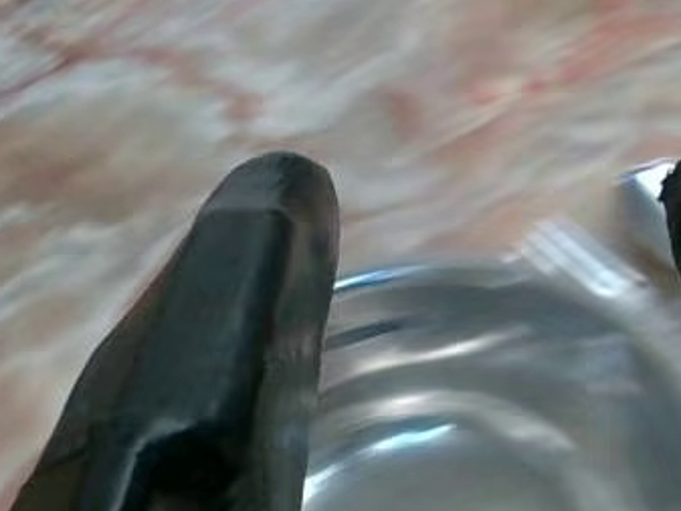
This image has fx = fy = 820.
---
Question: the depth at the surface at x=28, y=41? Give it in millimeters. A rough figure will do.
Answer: about 619 mm

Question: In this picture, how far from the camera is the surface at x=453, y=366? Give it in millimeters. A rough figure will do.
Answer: about 218 mm

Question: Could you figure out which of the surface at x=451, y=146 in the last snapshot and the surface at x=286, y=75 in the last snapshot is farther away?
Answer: the surface at x=286, y=75 in the last snapshot

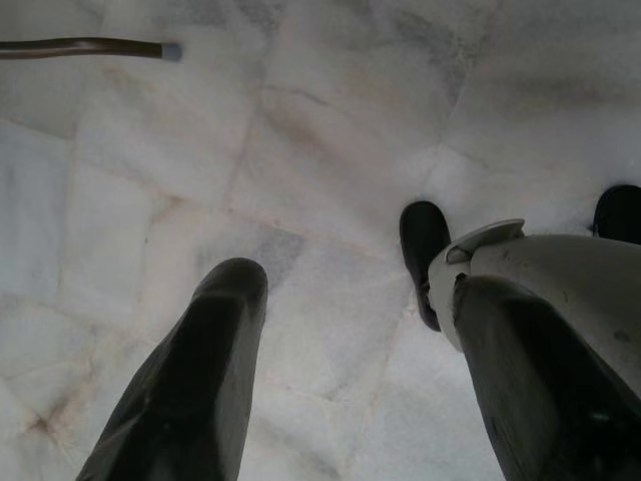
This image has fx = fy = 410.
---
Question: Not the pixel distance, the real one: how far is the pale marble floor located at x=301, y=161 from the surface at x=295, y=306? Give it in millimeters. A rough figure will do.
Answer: about 228 mm

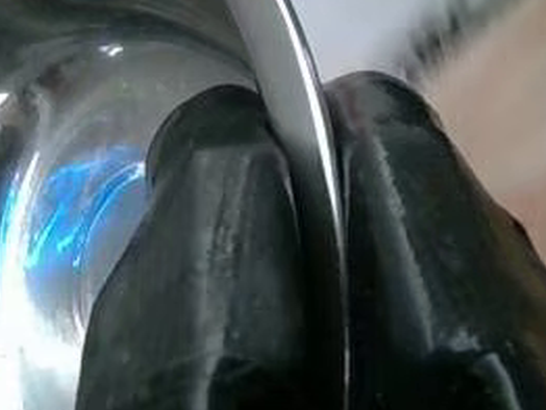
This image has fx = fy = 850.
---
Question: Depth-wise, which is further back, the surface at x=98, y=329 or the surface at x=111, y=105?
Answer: the surface at x=111, y=105

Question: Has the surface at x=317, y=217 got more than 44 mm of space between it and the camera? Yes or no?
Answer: yes

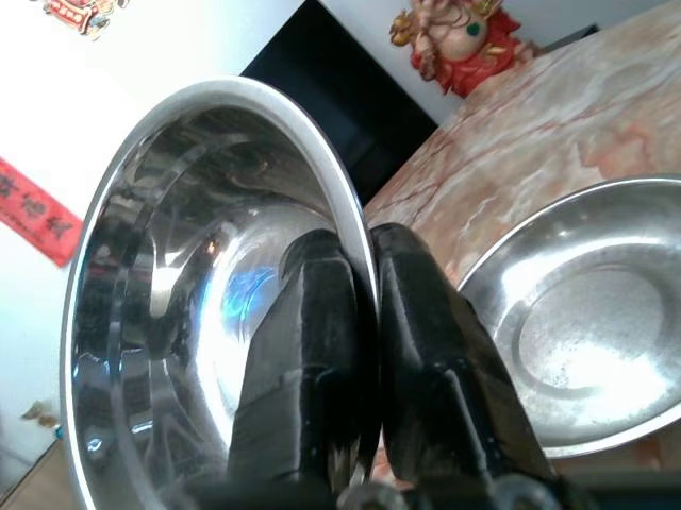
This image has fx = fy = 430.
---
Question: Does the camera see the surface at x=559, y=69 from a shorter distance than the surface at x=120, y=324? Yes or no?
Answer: no

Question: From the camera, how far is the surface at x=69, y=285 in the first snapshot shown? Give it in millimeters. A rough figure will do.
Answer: about 341 mm

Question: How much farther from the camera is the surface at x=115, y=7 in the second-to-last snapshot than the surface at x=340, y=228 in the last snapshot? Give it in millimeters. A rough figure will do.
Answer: 62 mm

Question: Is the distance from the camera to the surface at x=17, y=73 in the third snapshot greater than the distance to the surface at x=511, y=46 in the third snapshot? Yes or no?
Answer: no

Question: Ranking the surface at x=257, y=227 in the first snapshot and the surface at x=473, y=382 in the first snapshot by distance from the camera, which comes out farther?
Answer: the surface at x=473, y=382 in the first snapshot

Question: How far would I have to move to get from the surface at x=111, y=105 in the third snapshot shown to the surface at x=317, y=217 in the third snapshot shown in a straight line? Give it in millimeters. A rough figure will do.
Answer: about 84 mm

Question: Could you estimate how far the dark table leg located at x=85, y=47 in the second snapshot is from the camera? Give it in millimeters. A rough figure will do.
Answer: about 539 mm

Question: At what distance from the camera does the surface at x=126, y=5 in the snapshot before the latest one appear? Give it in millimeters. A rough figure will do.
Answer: about 139 mm

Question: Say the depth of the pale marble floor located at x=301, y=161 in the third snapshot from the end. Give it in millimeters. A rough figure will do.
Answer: about 630 mm

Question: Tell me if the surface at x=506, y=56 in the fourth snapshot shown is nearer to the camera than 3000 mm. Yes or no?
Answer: yes

